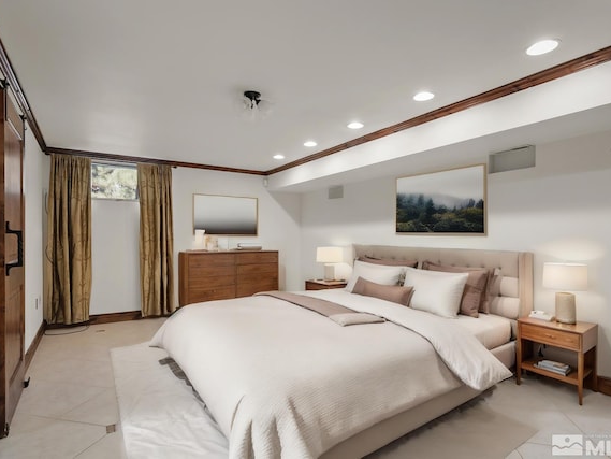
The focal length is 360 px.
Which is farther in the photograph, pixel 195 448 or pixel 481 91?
pixel 481 91

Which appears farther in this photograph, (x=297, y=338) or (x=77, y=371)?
(x=77, y=371)

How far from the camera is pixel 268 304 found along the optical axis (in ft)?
11.3

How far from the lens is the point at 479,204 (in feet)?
12.4

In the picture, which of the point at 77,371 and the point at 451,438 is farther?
the point at 77,371

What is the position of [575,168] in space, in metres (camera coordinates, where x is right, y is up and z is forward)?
(2.27, 0.52, 3.09)

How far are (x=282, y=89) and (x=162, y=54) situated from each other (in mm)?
910

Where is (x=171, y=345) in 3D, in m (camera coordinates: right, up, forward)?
(-1.16, -1.00, 3.06)

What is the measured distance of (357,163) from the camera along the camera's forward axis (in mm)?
4234

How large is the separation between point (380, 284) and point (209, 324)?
76.1 inches

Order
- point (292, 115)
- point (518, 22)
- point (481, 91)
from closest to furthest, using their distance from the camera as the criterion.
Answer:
point (518, 22), point (481, 91), point (292, 115)

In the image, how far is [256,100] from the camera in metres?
2.91

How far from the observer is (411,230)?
14.7 feet

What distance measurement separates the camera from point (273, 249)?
6.27m

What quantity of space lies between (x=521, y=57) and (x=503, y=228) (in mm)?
1776

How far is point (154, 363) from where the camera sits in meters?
3.44

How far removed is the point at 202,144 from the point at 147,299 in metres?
2.42

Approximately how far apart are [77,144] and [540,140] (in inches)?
199

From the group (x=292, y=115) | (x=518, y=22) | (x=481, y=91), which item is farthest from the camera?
(x=292, y=115)

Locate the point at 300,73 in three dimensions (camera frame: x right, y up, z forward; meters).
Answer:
(-0.04, 1.10, 2.53)

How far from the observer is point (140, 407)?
2.59m

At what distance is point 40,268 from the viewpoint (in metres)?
4.15

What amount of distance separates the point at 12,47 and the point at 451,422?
373cm
